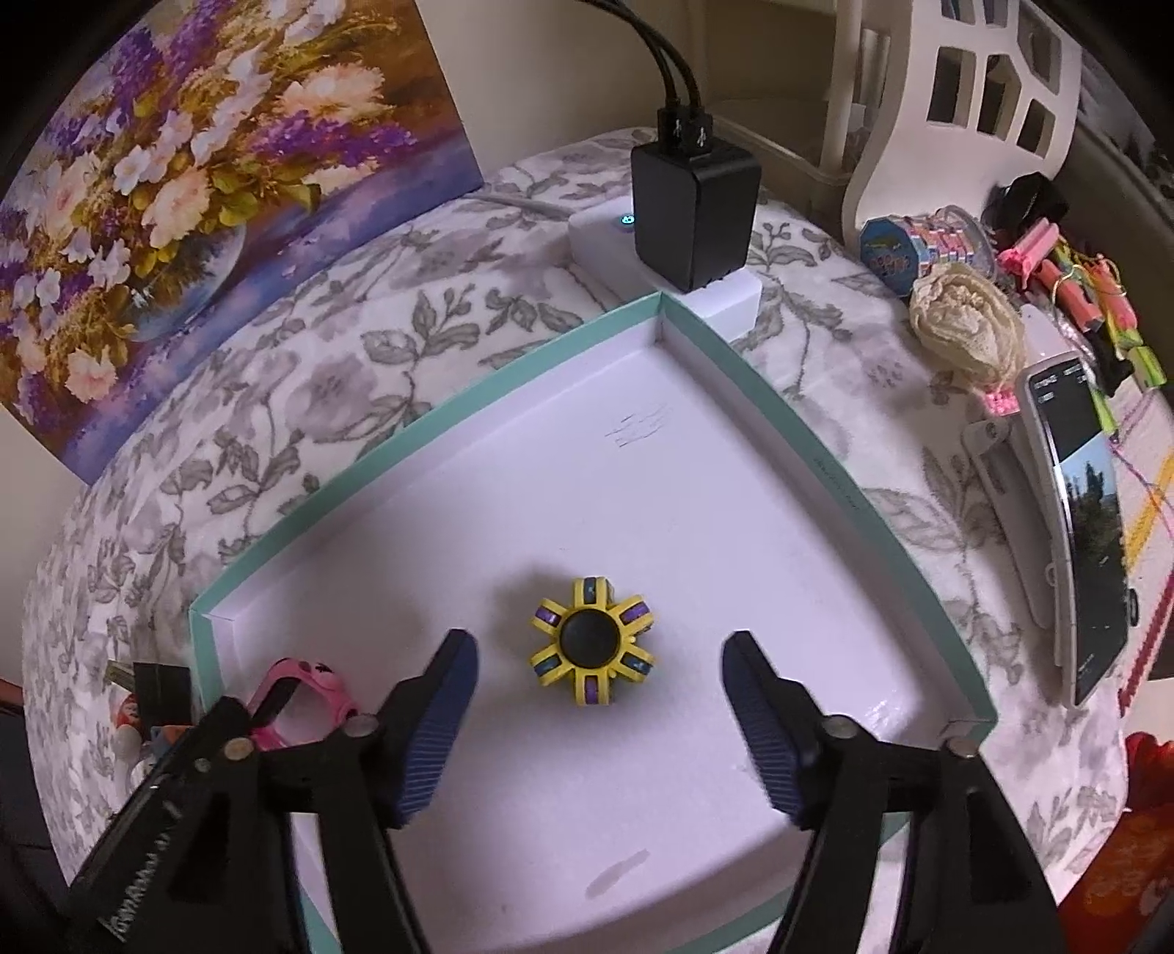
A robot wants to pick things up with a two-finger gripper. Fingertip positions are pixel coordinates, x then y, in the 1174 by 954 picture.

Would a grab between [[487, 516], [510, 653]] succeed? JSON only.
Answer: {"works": false, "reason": "misses"}

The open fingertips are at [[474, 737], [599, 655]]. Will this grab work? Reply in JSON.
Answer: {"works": false, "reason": "finger_hits_object"}

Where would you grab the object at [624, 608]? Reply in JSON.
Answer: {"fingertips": [[551, 713], [652, 580]]}

